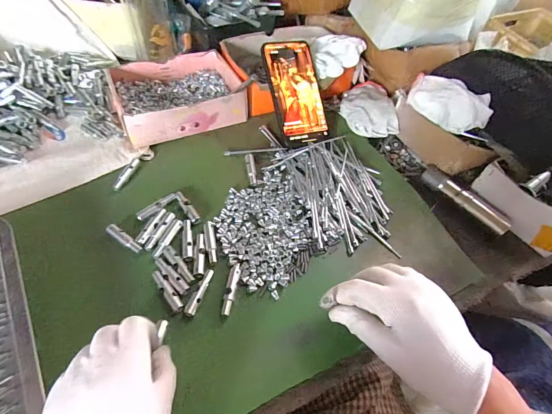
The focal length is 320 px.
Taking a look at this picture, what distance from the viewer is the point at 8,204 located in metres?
0.390

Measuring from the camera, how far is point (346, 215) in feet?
1.325

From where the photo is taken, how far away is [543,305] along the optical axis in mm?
513

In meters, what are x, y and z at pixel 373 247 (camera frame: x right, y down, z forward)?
(0.117, 0.048, 0.386)

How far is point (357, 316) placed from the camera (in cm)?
27.0

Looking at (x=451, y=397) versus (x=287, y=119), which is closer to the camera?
(x=451, y=397)

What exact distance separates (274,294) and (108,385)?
167mm

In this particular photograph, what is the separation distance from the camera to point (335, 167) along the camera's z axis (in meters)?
0.439

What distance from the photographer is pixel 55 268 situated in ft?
1.135

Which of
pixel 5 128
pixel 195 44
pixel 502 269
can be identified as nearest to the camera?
pixel 502 269

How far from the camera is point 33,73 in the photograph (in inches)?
19.33

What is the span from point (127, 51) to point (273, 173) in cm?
36.9

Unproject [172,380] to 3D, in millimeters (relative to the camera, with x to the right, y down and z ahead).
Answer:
(-86, 145, 270)

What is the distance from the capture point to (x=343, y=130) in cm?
49.8

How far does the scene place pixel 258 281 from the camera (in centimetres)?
35.1

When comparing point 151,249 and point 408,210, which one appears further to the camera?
point 408,210

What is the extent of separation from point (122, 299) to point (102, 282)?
3.4 centimetres

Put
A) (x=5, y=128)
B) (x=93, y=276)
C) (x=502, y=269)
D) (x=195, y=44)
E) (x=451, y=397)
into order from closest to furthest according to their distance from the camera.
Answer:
1. (x=451, y=397)
2. (x=93, y=276)
3. (x=502, y=269)
4. (x=5, y=128)
5. (x=195, y=44)

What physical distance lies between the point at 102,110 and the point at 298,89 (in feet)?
0.976

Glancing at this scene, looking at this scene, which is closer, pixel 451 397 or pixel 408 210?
pixel 451 397

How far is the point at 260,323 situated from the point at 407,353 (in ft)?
0.473

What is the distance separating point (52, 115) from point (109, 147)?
0.114 metres

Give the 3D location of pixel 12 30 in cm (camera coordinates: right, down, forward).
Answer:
(-43.4, -29.2, 53.3)
